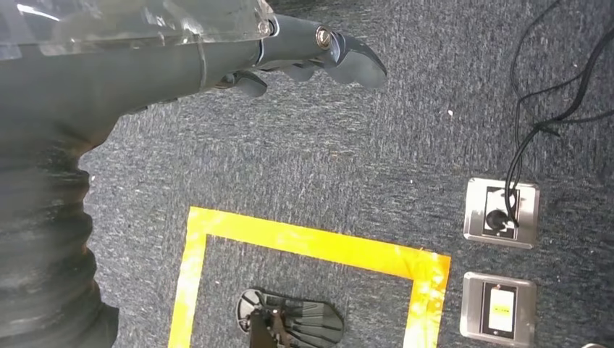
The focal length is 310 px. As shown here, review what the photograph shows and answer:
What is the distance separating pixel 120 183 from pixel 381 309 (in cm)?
74.0

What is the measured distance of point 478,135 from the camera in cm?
59.4

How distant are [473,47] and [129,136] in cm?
86.6

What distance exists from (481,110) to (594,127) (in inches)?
7.14

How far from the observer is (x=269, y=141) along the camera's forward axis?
0.72 meters

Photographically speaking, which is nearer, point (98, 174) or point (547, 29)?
point (547, 29)

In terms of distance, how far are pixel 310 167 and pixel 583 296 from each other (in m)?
0.54

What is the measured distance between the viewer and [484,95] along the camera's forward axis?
1.959ft

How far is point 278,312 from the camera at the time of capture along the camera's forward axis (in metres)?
0.63

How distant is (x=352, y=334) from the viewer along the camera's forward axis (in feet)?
2.06

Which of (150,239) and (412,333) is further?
(150,239)

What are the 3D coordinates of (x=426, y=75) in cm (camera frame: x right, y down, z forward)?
(24.2, -19.5, 63.1)

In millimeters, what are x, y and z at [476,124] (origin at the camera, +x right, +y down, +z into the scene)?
(325, -90, 596)

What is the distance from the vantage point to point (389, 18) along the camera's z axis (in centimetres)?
66.3

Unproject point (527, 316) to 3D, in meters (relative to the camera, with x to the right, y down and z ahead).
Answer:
(0.386, 0.254, 0.541)

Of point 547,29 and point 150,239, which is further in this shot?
point 150,239

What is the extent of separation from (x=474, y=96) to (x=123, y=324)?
100.2 cm

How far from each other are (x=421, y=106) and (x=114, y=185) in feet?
2.68

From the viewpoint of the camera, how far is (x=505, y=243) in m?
0.56

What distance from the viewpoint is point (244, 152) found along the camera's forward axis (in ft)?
2.42

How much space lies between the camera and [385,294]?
61.7 cm
